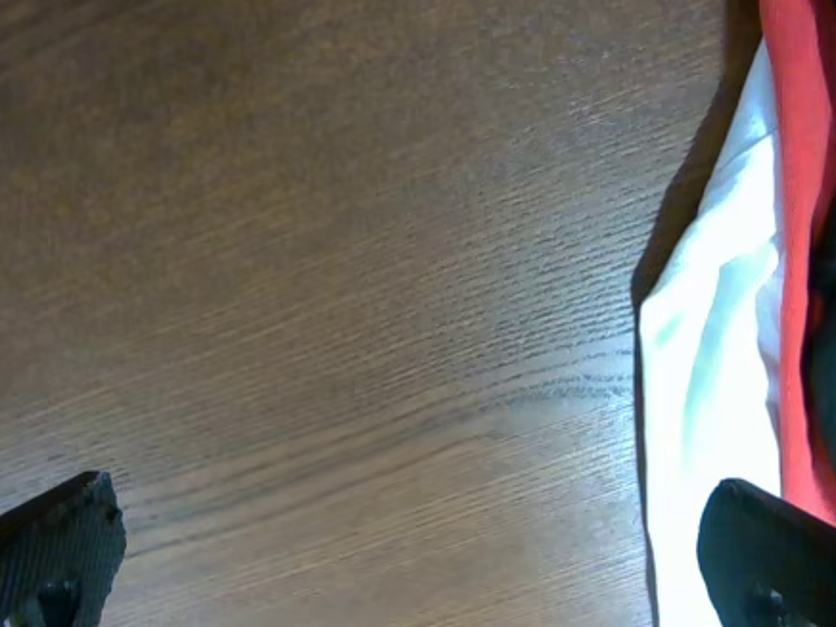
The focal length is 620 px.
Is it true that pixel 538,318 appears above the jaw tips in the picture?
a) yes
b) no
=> a)
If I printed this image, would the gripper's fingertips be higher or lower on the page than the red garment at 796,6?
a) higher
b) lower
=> b)
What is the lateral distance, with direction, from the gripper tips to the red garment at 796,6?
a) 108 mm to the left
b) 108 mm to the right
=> b)
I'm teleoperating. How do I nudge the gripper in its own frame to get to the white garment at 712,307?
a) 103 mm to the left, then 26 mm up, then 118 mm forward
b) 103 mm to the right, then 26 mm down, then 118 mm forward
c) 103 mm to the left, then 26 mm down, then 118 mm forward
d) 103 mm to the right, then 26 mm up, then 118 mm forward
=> b)
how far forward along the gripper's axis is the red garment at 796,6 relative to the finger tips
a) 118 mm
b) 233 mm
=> a)
